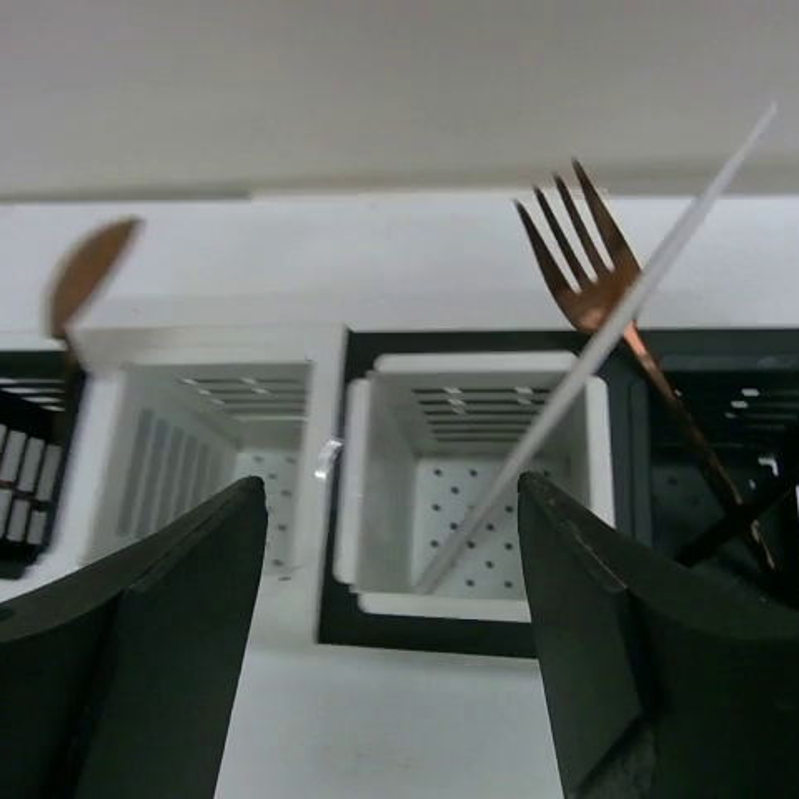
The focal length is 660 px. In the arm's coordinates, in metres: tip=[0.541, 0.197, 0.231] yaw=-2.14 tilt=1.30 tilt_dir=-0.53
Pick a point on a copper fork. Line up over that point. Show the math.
Copper fork: at (586, 303)
Where the gripper would land: (466, 596)
Gap right in the image ≈ 0.053 m
Gap up in the image ≈ 0.067 m
Image right, in the arm's axes = (cos(yaw), sin(yaw)) = (cos(-2.14), sin(-2.14)) = (-0.539, -0.842)
Image up, in the arm's axes = (-sin(yaw), cos(yaw)) = (0.842, -0.539)
Move = gap right × image right + gap up × image up = 0.053 × (-0.539, -0.842) + 0.067 × (0.842, -0.539) = (0.028, -0.081) m
Target = tip + move = (0.541, 0.197) + (0.028, -0.081) = (0.569, 0.116) m
Length of the move = √(0.028² + (-0.081)²) = 0.086 m
Already lined up (within 0.02 m)? 0.086 ≥ 0.02, so no
